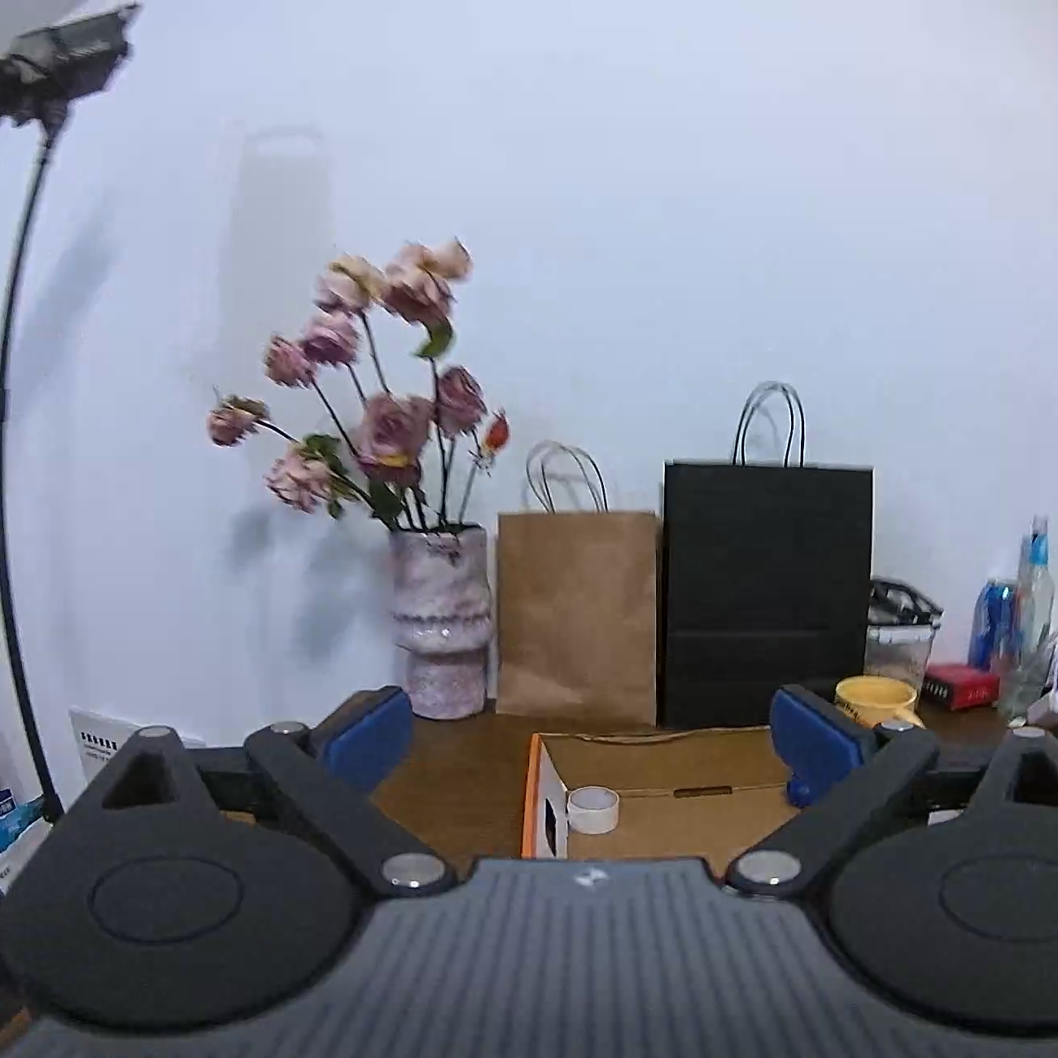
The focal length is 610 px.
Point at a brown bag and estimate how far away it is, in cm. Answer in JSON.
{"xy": [576, 574], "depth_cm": 76.8}
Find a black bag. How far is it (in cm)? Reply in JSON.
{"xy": [766, 563], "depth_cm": 70.5}
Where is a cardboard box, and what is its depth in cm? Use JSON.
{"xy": [707, 791], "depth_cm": 56.3}
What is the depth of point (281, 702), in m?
0.88
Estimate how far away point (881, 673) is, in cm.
72.3
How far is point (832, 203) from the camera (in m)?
0.75
